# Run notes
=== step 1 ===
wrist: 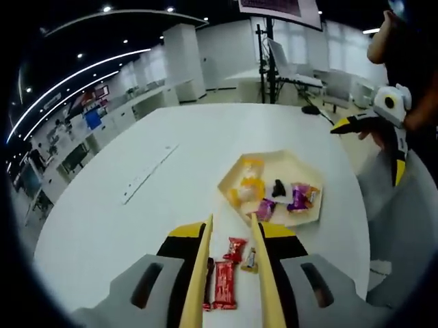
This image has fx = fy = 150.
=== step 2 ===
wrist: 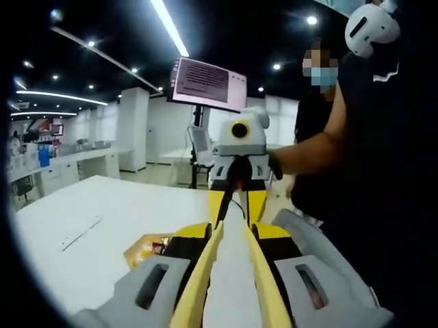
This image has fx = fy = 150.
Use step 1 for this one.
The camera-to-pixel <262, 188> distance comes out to 27.4 cm.
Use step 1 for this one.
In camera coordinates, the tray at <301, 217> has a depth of 22.2 cm.
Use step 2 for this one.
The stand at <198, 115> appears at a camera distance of 100.0 cm.
